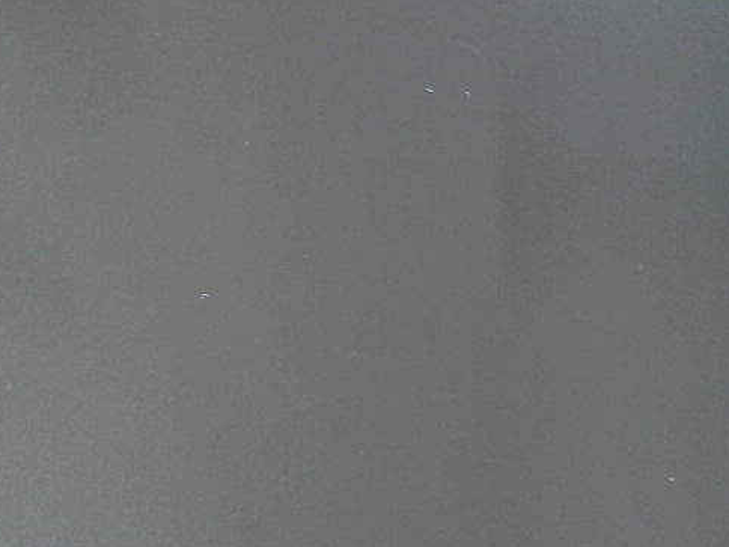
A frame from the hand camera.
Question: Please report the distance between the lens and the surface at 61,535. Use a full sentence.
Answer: The z-distance from the camera to the surface at 61,535 is 303 millimeters.

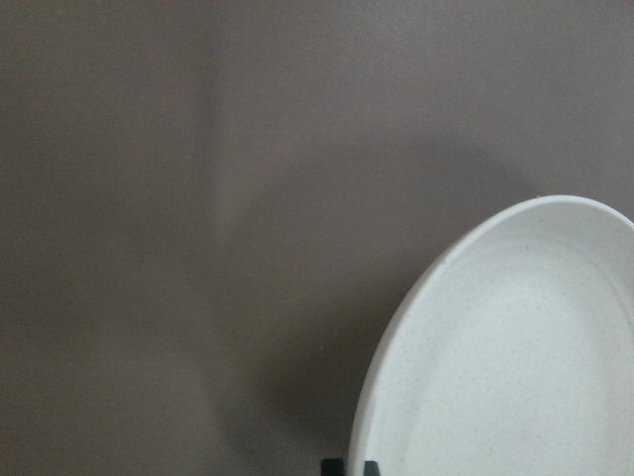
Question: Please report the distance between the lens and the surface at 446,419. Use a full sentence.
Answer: The z-distance from the camera to the surface at 446,419 is 190 millimeters.

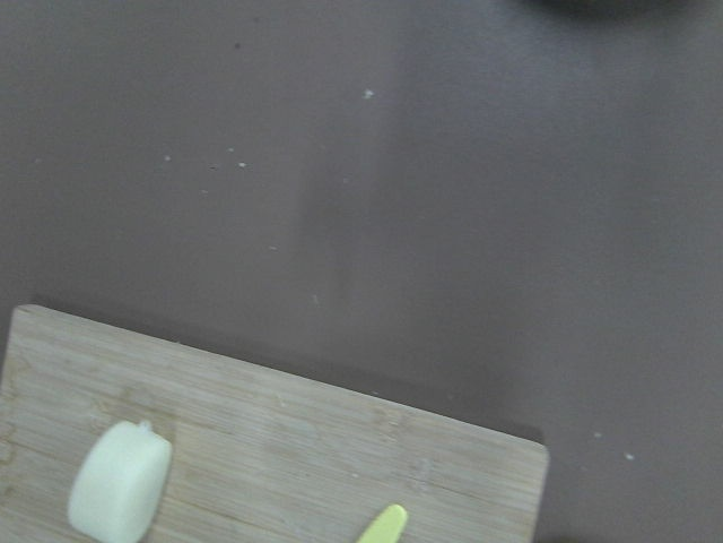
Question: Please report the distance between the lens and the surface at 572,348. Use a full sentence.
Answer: The z-distance from the camera to the surface at 572,348 is 293 millimeters.

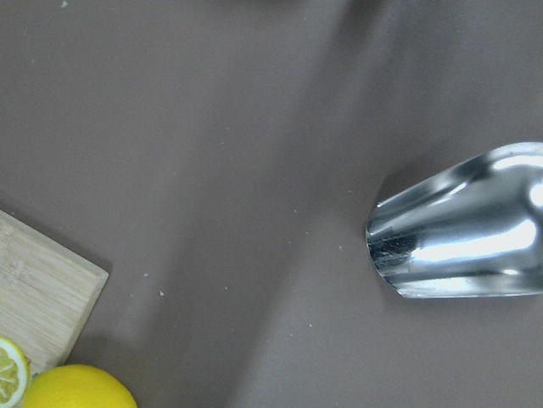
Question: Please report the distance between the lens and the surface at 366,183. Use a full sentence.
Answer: The z-distance from the camera to the surface at 366,183 is 297 millimeters.

